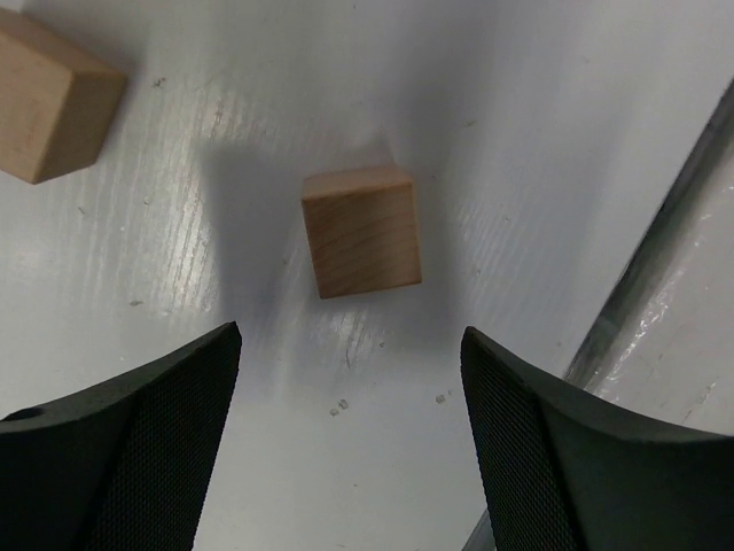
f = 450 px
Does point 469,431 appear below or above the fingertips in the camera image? In the camera image, point 469,431 is below the fingertips.
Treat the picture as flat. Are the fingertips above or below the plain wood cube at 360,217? The fingertips appear below the plain wood cube at 360,217 in the picture.
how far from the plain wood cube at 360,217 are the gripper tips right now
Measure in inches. About 1.8in from the plain wood cube at 360,217.
